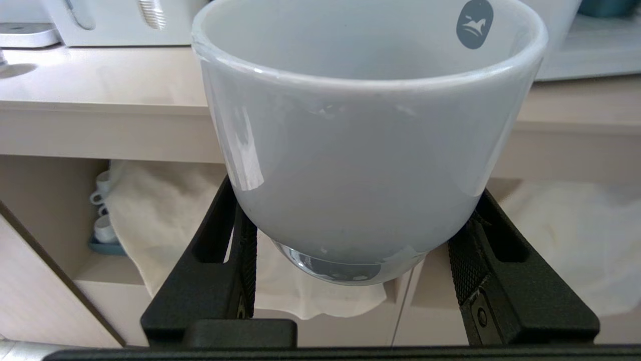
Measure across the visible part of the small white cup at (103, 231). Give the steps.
Actual size ≈ 6.8 cm
Opposite edges: (98, 218), (108, 243)
Apparent size = √((108 - 98)² + (243 - 218)²) = 27 px
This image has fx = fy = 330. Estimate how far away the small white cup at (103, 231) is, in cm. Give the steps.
Distance from the camera = focal length × actual size / apparent size = 330 × 6.8 / 27 = 83.1 cm
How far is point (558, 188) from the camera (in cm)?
60.6
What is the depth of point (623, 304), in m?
0.710
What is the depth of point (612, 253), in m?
0.659
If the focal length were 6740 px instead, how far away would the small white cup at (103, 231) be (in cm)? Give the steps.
Distance from the camera = focal length × actual size / apparent size = 6740 × 6.8 / 27 = 1697.5 cm
